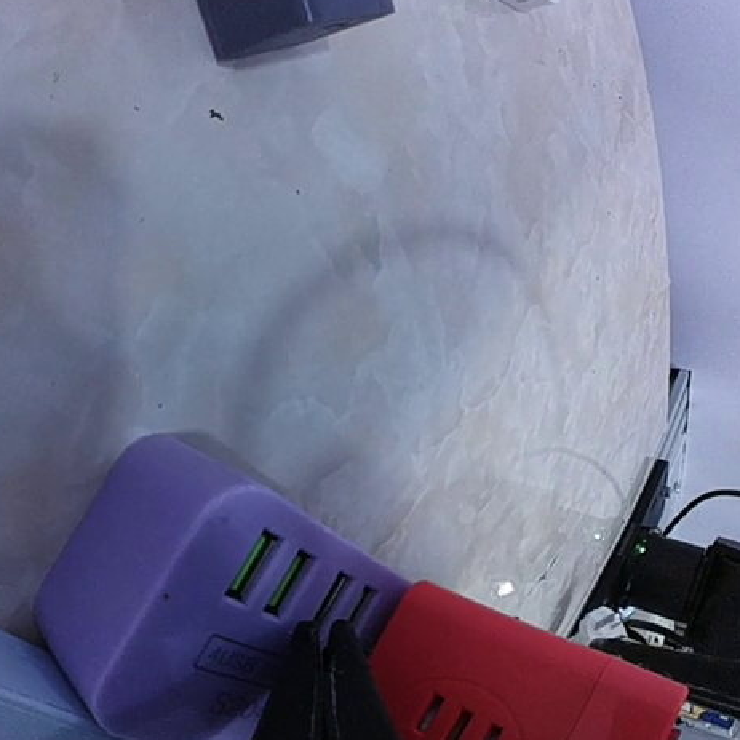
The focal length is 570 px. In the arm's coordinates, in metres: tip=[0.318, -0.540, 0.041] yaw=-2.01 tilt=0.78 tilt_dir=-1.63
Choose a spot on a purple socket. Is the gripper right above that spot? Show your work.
Purple socket: pixel (168, 601)
Spot straight below the gripper: (213, 569)
Error right in the picture: about -0.025 m
Error up in the picture: about 0.019 m (measured in the arm's xy plane; from this camera angle, the point appears below the landing spot)
Picture right, in the arm's axes = (cos(yaw), sin(yaw)) = (cos(-2.01), sin(-2.01)) = (-0.425, -0.905)
Picture up, in the arm's axes = (-sin(yaw), cos(yaw)) = (0.905, -0.425)
Move = error right * picture right + error up * picture up = -0.025 * (-0.425, -0.905) + 0.019 * (0.905, -0.425) = (0.028, 0.015) m
Goal = tip + move = (0.318, -0.540) + (0.028, 0.015) = (0.346, -0.525) m
Length of the move = sqrt(0.028^2 + 0.015^2) = 0.032 m
Lined up (within 0.02 m)? 0.032 >= 0.02, so no
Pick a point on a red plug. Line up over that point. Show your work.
Red plug: pixel (520, 689)
Spot straight below the gripper: (213, 569)
Error right in the picture: about 0.019 m
Error up in the picture: about -0.007 m
Picture right, in the arm's axes = (cos(yaw), sin(yaw)) = (cos(-2.01), sin(-2.01)) = (-0.425, -0.905)
Picture up, in the arm's axes = (-sin(yaw), cos(yaw)) = (0.905, -0.425)
Move = error right * picture right + error up * picture up = 0.019 * (-0.425, -0.905) + (-0.007) * (0.905, -0.425) = (-0.014, -0.014) m
Goal = tip + move = (0.318, -0.540) + (-0.014, -0.014) = (0.304, -0.554) m
Length of the move = sqrt((-0.014)^2 + (-0.014)^2) = 0.01980 m
Lined up already (within 0.02 m)? 0.01980 < 0.02, so yes
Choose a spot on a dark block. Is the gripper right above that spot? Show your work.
Dark block: pixel (288, 7)
Spot straight below the gripper: (213, 569)
Error right in the picture: about 0.004 m
Error up in the picture: about 0.110 m
Picture right, in the arm's axes = (cos(yaw), sin(yaw)) = (cos(-2.01), sin(-2.01)) = (-0.425, -0.905)
Picture up, in the arm's axes = (-sin(yaw), cos(yaw)) = (0.905, -0.425)
Move = error right * picture right + error up * picture up = 0.004 * (-0.425, -0.905) + 0.110 * (0.905, -0.425) = (0.098, -0.050) m
Goal = tip + move = (0.318, -0.540) + (0.098, -0.050) = (0.416, -0.590) m
Length of the move = sqrt(0.098^2 + (-0.050)^2) = 0.110 m
Lined up (within 0.02 m)? 0.110 >= 0.02, so no
